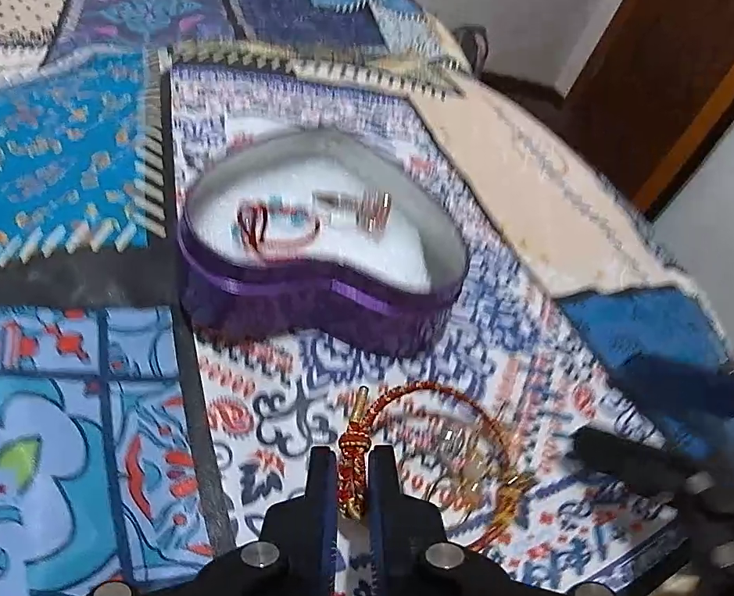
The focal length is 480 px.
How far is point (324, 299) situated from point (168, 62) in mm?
224

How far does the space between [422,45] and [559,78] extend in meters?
1.834

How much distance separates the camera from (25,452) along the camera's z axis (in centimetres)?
10.7

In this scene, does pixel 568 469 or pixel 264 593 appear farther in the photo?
pixel 568 469

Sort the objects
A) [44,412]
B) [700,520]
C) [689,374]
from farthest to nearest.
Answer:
[689,374] → [44,412] → [700,520]

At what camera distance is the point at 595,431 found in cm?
14.3

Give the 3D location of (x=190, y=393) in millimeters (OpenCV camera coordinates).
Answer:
(-59, 31, 151)

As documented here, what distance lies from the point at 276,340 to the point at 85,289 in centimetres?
7.5

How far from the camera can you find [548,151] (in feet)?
1.215

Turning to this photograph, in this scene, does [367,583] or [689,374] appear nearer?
[367,583]

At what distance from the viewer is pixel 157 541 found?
115 mm

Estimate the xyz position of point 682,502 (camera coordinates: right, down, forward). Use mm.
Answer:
(90, 55, 105)

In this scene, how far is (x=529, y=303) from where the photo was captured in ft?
0.703

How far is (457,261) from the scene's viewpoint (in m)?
0.169

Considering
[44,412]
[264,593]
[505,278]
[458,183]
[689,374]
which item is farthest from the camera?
[458,183]

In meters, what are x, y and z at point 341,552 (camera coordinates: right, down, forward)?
(-0.007, 0.073, 0.124)

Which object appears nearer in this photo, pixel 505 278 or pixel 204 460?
pixel 204 460

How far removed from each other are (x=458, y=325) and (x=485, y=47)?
165.2 cm

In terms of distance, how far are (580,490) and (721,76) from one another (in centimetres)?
188.8

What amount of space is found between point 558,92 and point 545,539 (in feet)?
7.949

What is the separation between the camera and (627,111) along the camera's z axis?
5.587 feet

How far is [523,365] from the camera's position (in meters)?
0.185

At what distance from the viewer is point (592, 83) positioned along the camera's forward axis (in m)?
1.877
